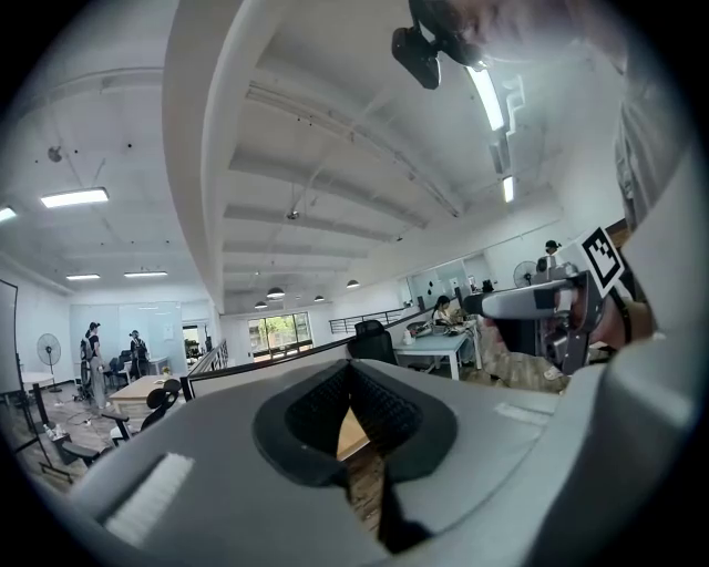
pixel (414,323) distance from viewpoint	90.4 inches.
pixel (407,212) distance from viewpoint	184.5 inches.
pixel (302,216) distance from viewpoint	161.7 inches.
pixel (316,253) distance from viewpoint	229.1 inches.
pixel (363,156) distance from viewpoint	98.4 inches.
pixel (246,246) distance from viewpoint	175.4 inches.
